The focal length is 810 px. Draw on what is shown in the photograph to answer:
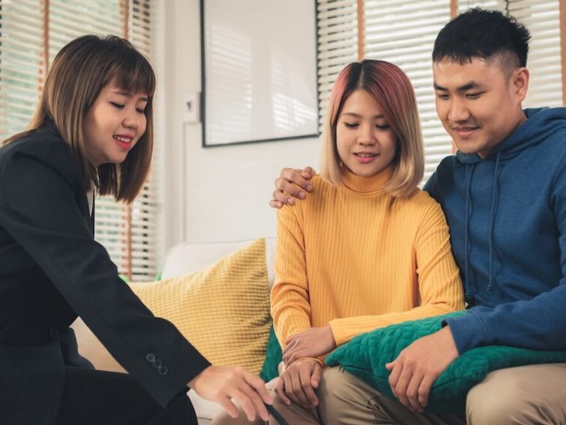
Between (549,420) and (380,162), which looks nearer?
(549,420)

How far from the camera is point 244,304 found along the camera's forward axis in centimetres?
253

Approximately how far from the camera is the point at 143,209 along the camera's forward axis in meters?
3.93

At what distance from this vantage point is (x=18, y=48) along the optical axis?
3.41 meters

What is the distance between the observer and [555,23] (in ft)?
10.7

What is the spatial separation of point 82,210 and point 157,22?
2.60 m

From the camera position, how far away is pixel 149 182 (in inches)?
157

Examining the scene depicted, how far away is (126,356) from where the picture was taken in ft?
4.47

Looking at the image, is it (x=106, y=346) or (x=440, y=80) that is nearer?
(x=106, y=346)

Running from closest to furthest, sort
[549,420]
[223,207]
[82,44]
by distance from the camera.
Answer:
[549,420] → [82,44] → [223,207]

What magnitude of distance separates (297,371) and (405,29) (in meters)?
2.26

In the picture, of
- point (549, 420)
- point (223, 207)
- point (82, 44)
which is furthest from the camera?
point (223, 207)

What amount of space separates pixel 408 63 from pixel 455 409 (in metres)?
2.29

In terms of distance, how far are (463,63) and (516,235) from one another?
1.31 feet

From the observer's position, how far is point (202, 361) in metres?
1.36

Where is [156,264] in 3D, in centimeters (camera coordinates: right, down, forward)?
(-62, 26, 401)

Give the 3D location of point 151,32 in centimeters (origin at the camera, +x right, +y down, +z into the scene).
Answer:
(-66, -90, 404)

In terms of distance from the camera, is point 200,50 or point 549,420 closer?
point 549,420

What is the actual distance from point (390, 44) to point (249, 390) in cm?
253

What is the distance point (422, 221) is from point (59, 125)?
2.69 ft

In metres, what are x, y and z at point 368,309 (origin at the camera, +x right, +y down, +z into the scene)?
(0.20, 0.22, 1.87)

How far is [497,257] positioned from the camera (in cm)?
172

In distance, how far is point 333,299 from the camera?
191 cm
